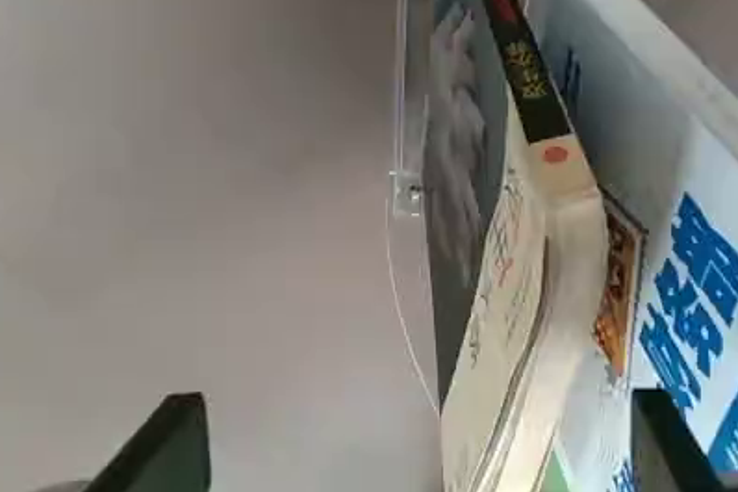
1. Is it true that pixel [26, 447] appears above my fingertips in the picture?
no
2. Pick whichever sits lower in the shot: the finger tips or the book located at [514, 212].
the finger tips
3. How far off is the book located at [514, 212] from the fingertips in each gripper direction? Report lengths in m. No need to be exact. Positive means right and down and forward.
[0.02, -0.03, 0.04]
